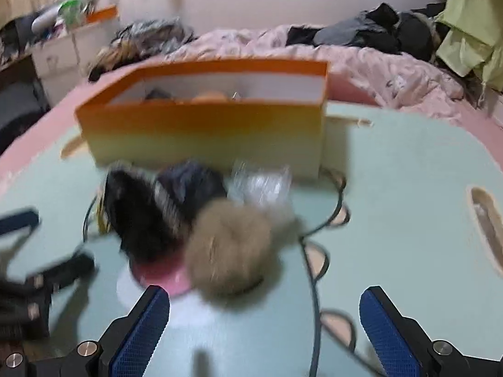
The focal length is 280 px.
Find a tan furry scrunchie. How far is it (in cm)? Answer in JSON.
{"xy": [230, 246], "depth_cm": 14.4}
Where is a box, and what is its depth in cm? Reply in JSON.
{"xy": [260, 113], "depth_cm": 18.6}
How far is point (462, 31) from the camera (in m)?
0.630
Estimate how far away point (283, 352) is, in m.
0.129
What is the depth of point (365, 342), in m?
0.129
